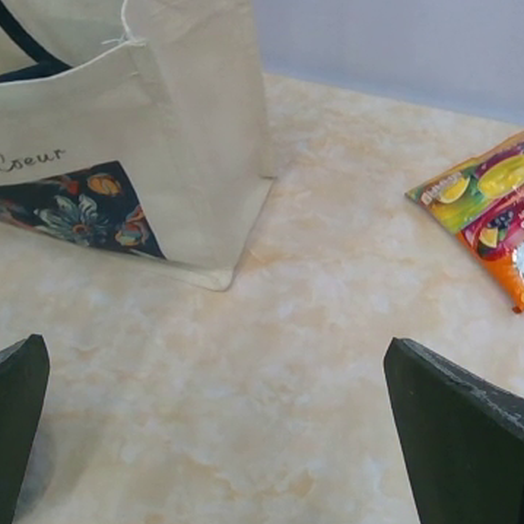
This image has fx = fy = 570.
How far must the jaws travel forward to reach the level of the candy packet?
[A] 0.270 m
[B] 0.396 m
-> [A]
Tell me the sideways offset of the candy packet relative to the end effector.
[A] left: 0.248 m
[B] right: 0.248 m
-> [B]
